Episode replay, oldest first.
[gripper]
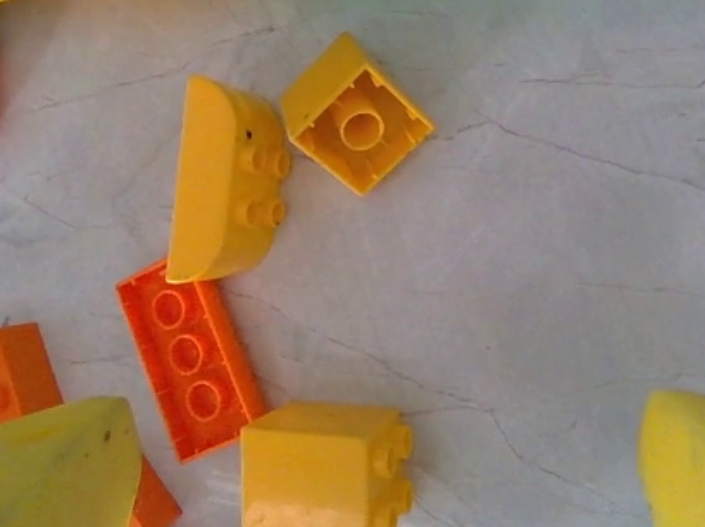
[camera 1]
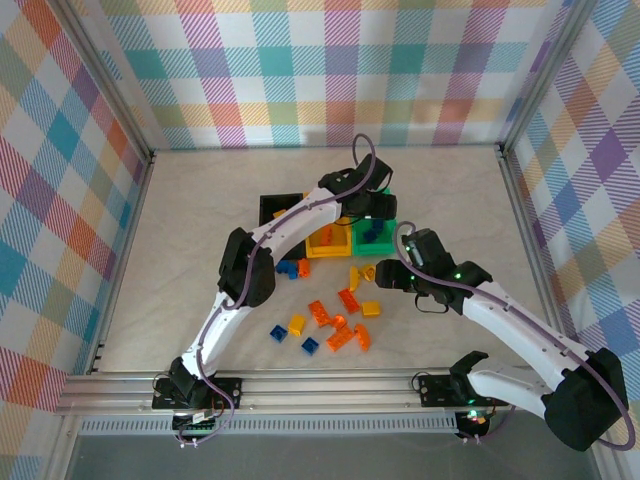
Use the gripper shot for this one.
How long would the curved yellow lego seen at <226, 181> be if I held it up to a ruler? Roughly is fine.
About 58 mm
